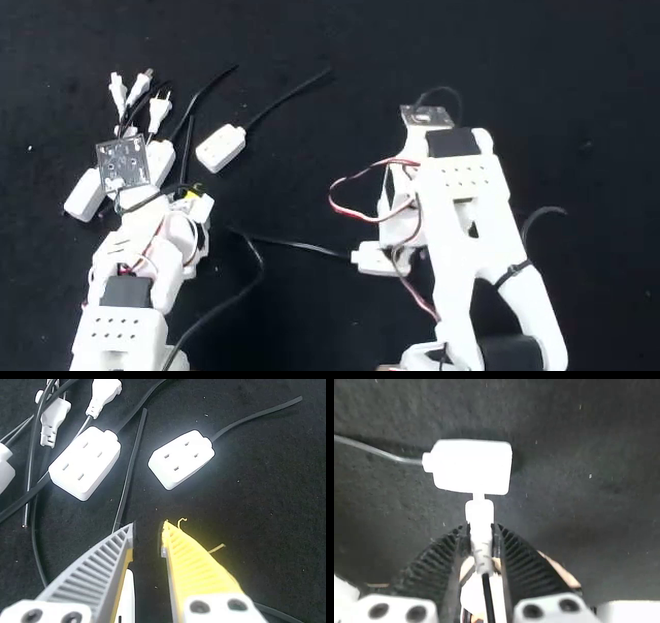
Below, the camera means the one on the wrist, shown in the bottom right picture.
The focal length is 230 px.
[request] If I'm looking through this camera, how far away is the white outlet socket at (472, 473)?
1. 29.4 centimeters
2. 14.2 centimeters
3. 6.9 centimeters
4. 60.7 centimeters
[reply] 2
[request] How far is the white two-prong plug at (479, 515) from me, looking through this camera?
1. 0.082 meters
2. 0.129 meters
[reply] 2
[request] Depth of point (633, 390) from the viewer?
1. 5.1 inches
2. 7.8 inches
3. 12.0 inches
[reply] 1
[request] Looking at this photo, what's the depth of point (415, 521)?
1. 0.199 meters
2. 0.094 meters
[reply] 1
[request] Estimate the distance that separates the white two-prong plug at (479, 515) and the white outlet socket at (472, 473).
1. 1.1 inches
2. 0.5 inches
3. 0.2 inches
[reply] 1
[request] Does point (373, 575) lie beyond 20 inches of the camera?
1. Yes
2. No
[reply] 2
